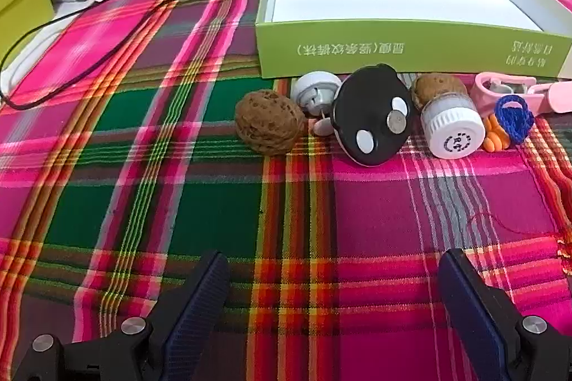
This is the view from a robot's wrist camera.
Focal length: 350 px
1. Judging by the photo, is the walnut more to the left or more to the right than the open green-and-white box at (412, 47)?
left
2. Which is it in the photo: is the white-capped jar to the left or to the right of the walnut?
right
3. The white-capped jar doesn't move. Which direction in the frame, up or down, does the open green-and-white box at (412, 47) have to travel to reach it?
down
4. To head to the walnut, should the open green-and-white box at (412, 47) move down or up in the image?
down
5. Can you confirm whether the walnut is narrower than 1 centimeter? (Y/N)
N
